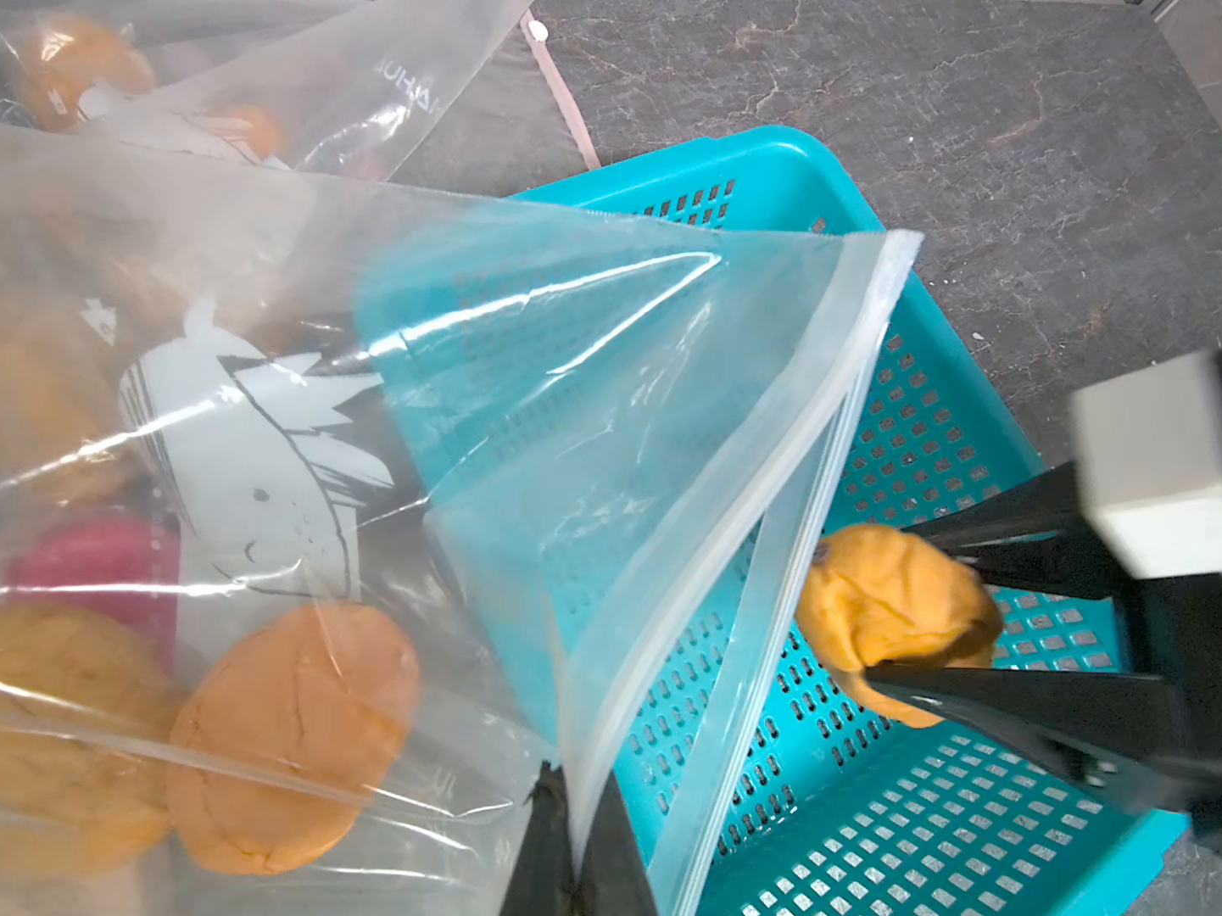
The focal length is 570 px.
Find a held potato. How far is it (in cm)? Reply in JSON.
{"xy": [894, 609], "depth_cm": 18.8}
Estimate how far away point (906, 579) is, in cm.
18.7
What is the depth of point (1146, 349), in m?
0.46
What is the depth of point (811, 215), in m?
0.31
